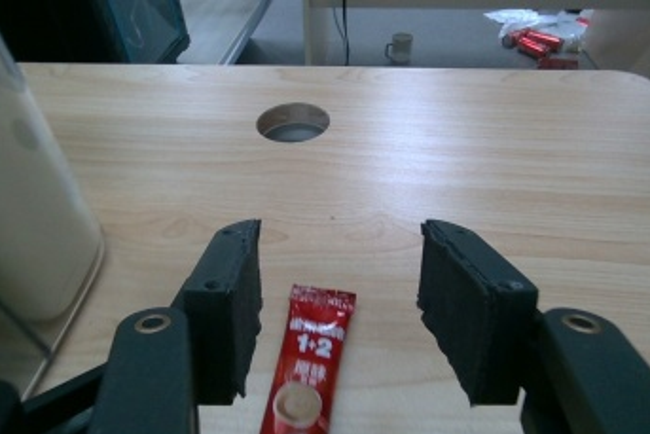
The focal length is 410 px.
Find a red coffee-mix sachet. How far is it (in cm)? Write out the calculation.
Position in the image: (296, 423)
Opposite edges: (277, 367), (334, 379)
Span in pixels = sqrt((334 - 277)^2 + (379 - 367)^2) = 58 px
Real span: about 2.1 cm
Depth = focal length * real span / span in pixels = 410 * 2.1 / 58 = 14.8 cm
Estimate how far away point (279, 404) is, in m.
0.14
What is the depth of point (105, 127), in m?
0.29
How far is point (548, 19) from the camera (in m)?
1.87
